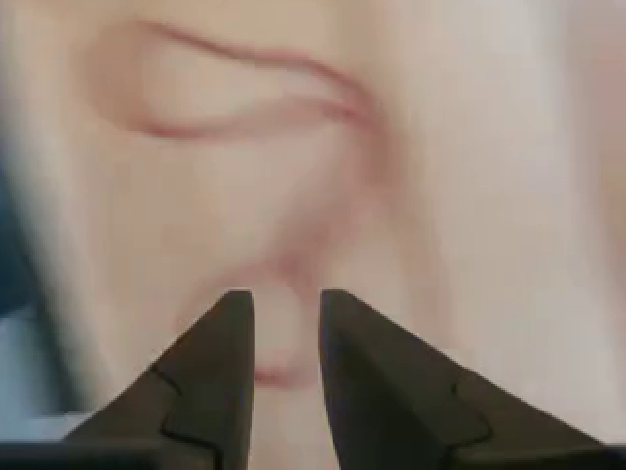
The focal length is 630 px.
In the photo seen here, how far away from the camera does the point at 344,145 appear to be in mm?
158

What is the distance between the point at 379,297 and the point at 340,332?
0.240ft

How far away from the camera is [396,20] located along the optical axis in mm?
151

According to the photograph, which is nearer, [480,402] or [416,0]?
[480,402]

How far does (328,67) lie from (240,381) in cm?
10.0

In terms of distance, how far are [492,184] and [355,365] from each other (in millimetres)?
83

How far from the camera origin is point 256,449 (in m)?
0.178

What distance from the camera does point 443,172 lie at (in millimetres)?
156

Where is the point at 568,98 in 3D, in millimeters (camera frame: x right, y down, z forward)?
(56, -31, 149)

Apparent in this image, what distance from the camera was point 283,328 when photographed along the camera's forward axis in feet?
0.557

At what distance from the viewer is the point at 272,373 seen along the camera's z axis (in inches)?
6.80

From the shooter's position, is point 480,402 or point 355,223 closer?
point 480,402

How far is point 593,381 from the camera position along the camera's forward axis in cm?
16.0

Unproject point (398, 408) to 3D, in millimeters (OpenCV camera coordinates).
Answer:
(9, 19, 73)

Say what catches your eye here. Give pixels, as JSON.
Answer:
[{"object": "band", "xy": [279, 361]}]

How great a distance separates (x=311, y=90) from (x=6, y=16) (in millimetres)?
90

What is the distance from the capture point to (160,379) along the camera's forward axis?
0.071 m

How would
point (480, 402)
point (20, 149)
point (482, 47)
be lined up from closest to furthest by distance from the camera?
point (480, 402)
point (482, 47)
point (20, 149)
